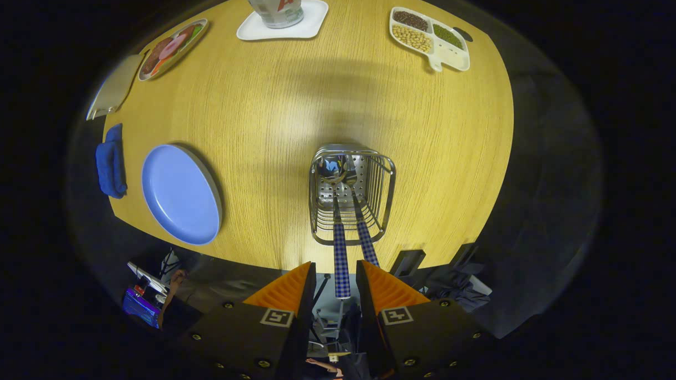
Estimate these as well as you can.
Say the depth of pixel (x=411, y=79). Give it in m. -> 0.205
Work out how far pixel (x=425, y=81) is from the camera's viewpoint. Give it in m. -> 0.206
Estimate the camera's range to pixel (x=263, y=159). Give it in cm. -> 23.9
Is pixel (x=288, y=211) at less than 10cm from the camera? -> No
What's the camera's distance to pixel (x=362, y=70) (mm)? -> 198
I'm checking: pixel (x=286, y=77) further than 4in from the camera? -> Yes
